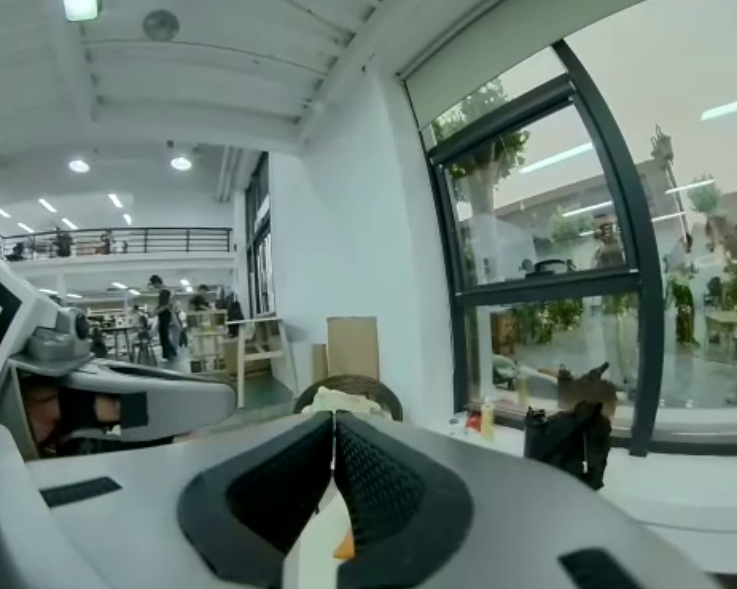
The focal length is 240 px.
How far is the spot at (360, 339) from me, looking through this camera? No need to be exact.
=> 1.6 m.
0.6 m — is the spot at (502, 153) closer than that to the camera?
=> No.
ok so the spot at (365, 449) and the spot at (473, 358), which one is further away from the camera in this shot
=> The spot at (473, 358).
